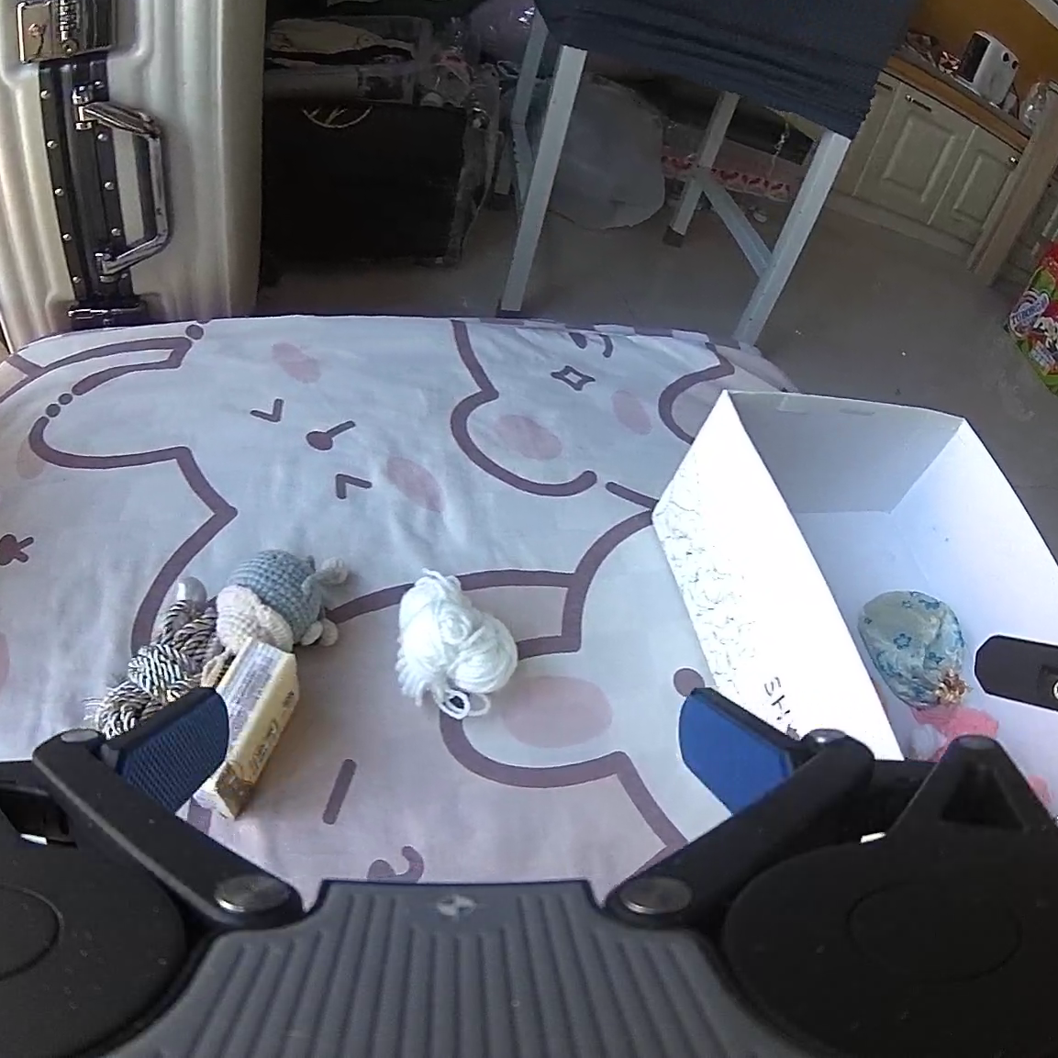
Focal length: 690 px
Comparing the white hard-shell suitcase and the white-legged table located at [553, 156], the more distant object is the white-legged table.
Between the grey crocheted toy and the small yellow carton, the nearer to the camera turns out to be the small yellow carton.
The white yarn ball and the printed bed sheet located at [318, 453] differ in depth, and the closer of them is the white yarn ball.
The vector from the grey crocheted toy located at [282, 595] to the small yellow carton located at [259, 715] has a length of 0.065 m.
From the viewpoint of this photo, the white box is 0.334 m away.
